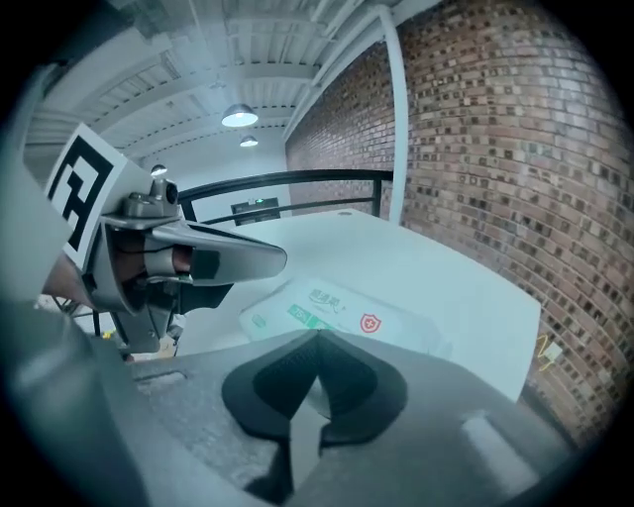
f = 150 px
- Compute the depth of the surface at (201,160) in camera coordinates. Report lengths in feet.
- 12.6 feet
- Guess how far the surface at (207,161) is from the lens. Report lengths in feet.
- 12.9 feet
- depth from camera for the surface at (280,242)
Report lengths in feet.
- 1.4 feet
- Find the distance between the surface at (280,242) and the surface at (207,161). Report lengths in feet.
- 19.5 feet
- What's the range from the camera to the surface at (274,165) in feet?
- 15.9 feet
- Tell me the distance from the viewpoint to the surface at (330,192). Report lengths in feet.
- 7.7 feet
- Work out which of the surface at (325,259) and the surface at (248,181) is closer to the camera.
- the surface at (325,259)
- Please determine how far apart the surface at (325,259) and the surface at (248,181) are. Report lengths in feet.
- 2.5 feet
